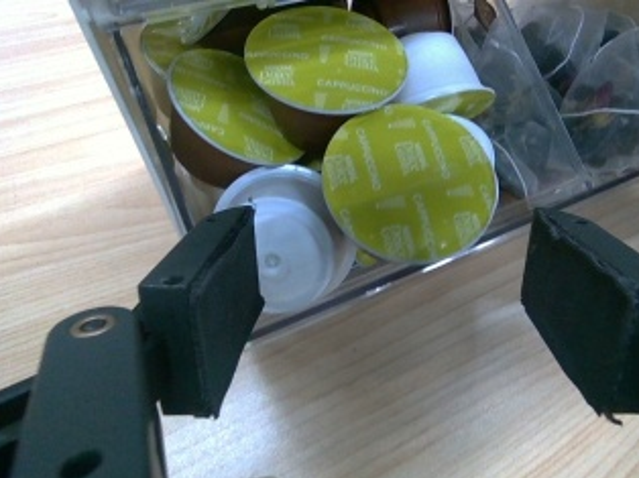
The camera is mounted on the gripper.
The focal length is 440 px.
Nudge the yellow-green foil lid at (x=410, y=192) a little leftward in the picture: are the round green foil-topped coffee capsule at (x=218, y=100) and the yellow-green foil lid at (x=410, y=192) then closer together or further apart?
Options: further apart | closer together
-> closer together
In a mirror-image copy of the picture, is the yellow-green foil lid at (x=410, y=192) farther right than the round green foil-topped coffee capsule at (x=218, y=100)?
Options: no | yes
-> no
